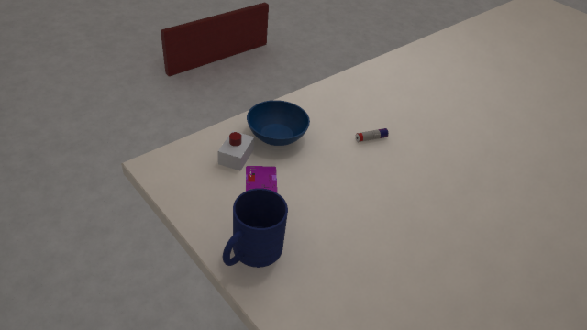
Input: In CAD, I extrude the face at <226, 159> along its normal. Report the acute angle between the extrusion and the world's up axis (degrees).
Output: About 89°.
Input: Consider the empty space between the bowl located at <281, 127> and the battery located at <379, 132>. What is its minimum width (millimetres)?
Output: About 99mm.
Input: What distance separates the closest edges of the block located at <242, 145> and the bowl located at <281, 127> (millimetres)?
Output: About 5mm.
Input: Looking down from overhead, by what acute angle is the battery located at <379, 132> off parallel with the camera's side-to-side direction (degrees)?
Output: About 20°.
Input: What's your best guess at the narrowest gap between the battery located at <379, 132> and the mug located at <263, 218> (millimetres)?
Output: About 276mm.
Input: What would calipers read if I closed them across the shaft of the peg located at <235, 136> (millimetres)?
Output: About 22mm.
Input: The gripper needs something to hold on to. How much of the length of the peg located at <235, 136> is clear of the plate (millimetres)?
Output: About 15mm.
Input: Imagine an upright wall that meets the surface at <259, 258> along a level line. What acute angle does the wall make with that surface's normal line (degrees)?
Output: About 90°.
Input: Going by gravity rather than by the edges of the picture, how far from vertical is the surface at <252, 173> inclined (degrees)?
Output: About 90°.
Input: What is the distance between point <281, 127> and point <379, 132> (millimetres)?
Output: About 193mm.
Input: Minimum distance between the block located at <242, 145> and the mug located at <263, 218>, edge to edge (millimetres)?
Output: About 126mm.
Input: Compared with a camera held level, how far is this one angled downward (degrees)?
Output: About 43°.
